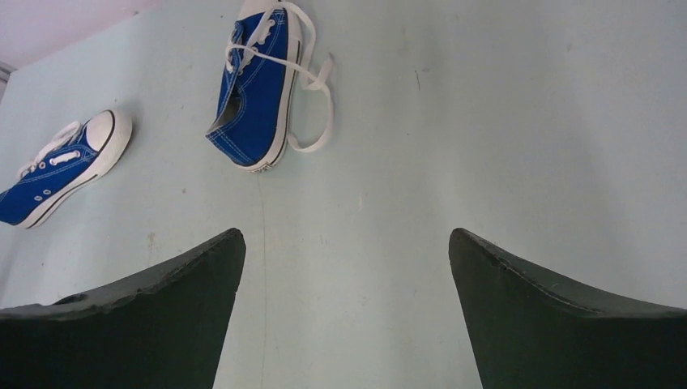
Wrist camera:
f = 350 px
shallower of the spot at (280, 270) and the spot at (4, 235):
the spot at (280, 270)
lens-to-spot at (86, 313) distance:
2.6 in
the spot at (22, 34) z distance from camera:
25.7 in
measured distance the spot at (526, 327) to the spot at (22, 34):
36.7 in
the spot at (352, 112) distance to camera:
15.1 in
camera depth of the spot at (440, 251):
11.9 in
